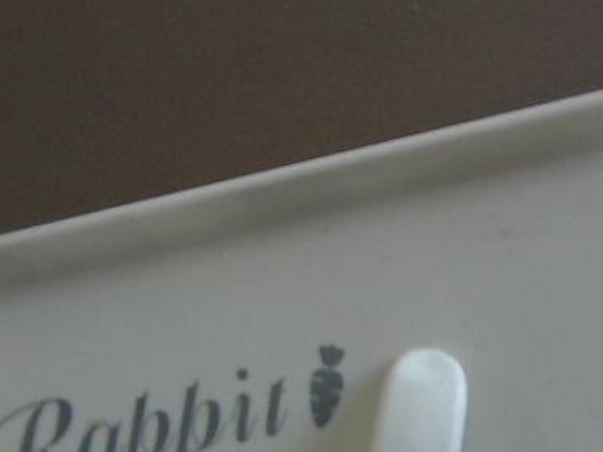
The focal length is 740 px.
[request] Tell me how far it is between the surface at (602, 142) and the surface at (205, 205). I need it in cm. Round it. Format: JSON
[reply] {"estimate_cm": 8}
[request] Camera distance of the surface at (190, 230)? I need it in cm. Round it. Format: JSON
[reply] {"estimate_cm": 16}
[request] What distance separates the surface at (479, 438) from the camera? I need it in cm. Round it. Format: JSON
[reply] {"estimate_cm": 15}
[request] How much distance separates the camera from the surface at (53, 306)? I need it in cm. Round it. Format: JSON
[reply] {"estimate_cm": 17}
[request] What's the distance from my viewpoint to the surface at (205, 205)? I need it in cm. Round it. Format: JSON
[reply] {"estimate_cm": 16}
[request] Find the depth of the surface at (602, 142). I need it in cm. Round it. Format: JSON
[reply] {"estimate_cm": 15}
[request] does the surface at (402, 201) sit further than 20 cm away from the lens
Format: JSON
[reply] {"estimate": false}
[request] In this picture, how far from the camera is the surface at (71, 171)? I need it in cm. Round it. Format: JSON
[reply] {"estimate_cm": 17}
